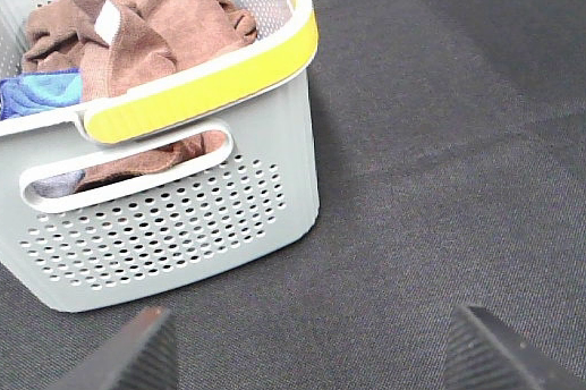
A puck slides from the grey perforated basket at pixel <176, 230> horizontally toward the right border of the image. Will it go over the image's central vertical line?
A. no B. yes
B. yes
Cutting the print down the middle and keeping only the left piece, would you still have most of the grey perforated basket at pixel <176, 230>?
A. no B. yes
B. yes
Of two statements, 'the towel at pixel <136, 20> is left of the centre' and 'the towel at pixel <136, 20> is right of the centre', which is false, the first or the second?
A. the second B. the first
A. the second
If the image were mirrored left to right before planning, on which side, right or left, would the towel at pixel <136, 20> appear?
A. right B. left
A. right
